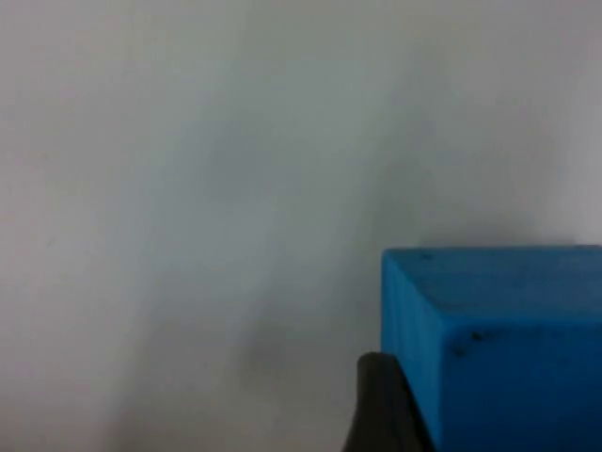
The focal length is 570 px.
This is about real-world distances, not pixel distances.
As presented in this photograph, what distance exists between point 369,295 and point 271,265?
1.12 inches

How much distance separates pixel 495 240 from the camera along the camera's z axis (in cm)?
15.9

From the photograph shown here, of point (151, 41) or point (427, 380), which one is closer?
point (427, 380)

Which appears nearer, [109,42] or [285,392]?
[285,392]

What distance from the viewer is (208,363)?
6.14 inches

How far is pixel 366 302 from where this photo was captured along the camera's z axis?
15.7cm

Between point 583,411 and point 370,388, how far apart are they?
0.032 metres

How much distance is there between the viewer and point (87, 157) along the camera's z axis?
169mm

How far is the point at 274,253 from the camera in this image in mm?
161

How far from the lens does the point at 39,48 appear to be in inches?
6.93

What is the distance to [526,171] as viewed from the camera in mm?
162

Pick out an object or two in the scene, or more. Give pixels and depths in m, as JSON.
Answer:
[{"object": "blue block", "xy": [499, 340], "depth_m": 0.084}]

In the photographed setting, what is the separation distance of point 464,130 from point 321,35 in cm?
5.1

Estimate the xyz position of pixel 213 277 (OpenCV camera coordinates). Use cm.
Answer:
(-2.4, 1.0, 16.0)

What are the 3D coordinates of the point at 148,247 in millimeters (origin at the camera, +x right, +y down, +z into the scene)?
(-43, 1, 163)

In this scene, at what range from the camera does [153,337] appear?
15.8 cm

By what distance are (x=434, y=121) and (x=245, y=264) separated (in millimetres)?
68
